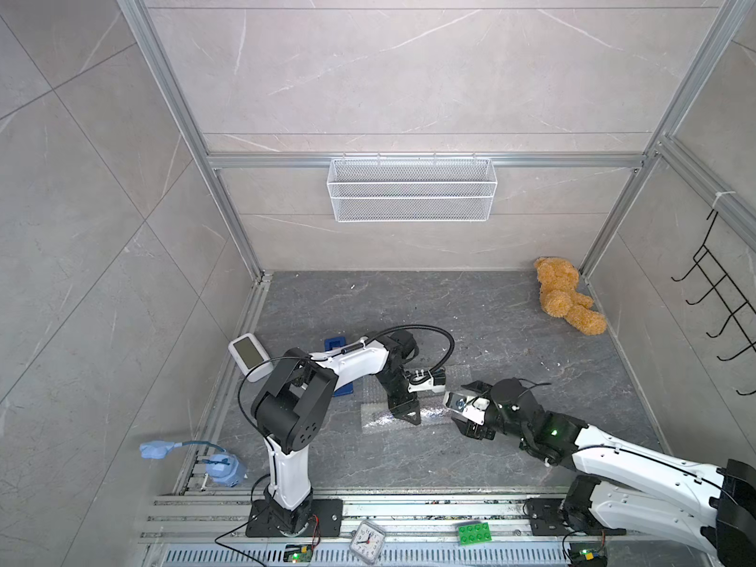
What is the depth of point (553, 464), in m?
0.58
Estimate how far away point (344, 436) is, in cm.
86.8
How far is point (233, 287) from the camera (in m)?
1.13
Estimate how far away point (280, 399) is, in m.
0.52
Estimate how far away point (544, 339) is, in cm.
105.2
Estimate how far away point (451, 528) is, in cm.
74.4
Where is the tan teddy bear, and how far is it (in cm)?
(556, 301), 95.4 cm
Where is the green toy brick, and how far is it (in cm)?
(477, 533), 70.1 cm
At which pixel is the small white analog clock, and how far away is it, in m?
(367, 539), 0.707 m
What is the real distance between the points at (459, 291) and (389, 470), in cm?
60.8
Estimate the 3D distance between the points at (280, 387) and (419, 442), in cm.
46.5
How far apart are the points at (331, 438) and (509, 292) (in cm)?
73.3
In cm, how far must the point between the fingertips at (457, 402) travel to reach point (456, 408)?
13.8
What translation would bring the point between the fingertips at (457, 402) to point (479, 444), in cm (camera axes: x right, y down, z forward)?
6.2, 11.9, 4.6
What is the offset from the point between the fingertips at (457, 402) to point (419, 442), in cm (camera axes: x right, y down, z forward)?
-8.7, 11.5, 4.7
